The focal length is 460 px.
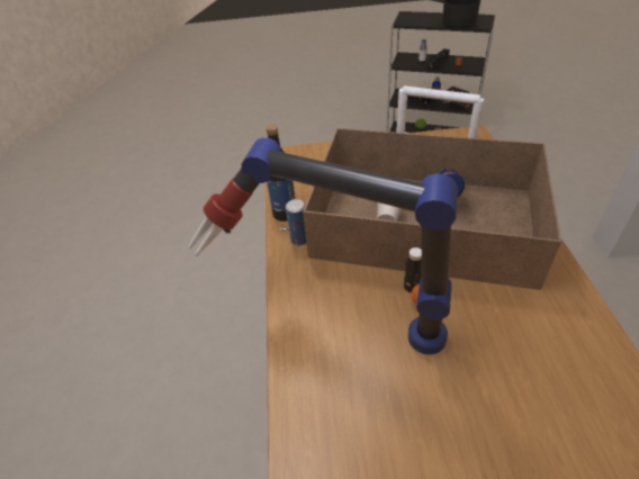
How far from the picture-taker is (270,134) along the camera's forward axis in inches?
47.51

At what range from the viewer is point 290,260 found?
4.185ft

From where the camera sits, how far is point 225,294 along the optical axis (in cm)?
230.4

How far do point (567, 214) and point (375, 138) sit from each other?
5.466ft

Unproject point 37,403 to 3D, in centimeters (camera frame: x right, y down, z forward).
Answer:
(-118.8, 69.0, 194.3)

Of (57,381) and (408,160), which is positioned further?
(57,381)

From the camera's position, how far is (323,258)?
1.263 m

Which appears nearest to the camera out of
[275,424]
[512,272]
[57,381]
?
[275,424]

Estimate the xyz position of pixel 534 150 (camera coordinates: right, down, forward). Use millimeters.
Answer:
(616, -256, 1320)

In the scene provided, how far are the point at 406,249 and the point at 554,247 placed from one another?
0.332 metres

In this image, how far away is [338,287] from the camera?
119.7 centimetres

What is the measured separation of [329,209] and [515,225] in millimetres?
540

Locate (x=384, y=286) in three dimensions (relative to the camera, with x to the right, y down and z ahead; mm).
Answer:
(167, 120, 1190)

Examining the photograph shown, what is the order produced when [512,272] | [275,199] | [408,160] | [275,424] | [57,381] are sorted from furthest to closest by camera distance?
[57,381], [408,160], [275,199], [512,272], [275,424]

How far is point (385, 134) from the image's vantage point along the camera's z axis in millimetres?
1401

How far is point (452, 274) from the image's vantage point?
3.895ft

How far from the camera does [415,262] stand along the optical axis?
109.9cm

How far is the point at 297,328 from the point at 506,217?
696 mm

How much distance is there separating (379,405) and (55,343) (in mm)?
1811

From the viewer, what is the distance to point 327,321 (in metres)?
1.123

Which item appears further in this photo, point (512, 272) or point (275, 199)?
point (275, 199)

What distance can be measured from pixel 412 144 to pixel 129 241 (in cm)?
185.6
